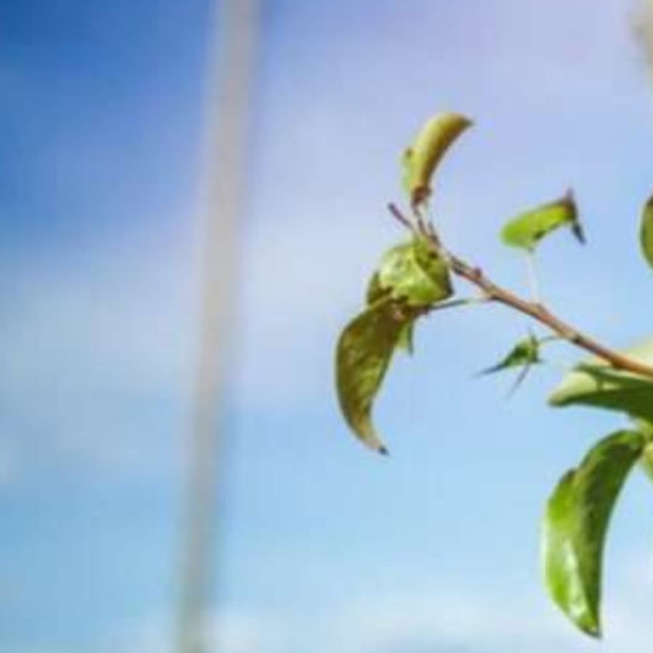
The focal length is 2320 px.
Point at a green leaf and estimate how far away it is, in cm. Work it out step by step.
Position in the image: (584, 528)
Edges: (564, 613), (609, 435)
Span in the image = sqrt((609 - 564)**2 + (613 - 435)**2) = 184 px
Actual span ~ 7.2 cm
Distance from the camera = focal length * actual span / span in the image = 2320 * 7.2 / 184 = 90.8 cm
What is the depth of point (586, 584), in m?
0.908
